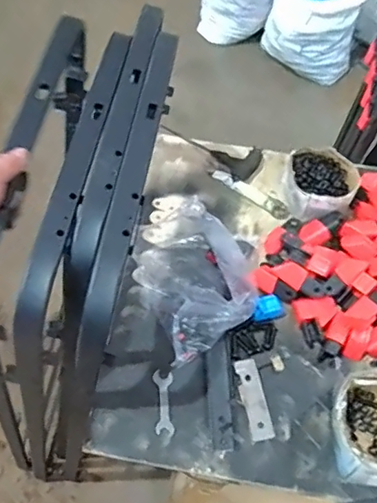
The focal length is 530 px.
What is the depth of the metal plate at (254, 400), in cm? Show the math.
Edges: (243, 360), (264, 441)
Actual size across the view ≈ 12.2 cm
Size in pixels = √((264 - 243)² + (441 - 360)²) = 84 px
Depth = focal length × actual size / size in pixels = 530 × 12.2 / 84 = 77.0 cm
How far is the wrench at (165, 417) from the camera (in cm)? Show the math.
Edges: (163, 375), (165, 444)
Actual size across the view ≈ 10.1 cm
Size in pixels = √((165 - 163)² + (444 - 375)²) = 69 px
Depth = focal length × actual size / size in pixels = 530 × 10.1 / 69 = 77.6 cm
